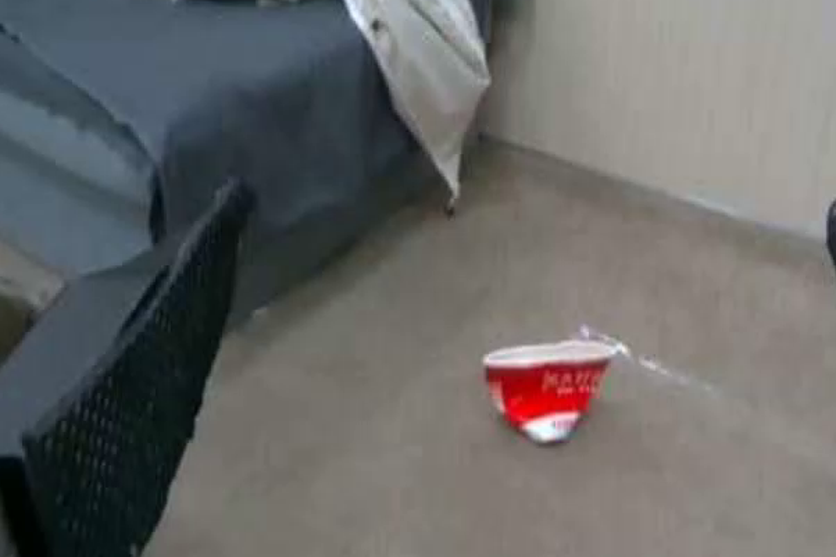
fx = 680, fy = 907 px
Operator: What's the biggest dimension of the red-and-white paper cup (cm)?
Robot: 12.5
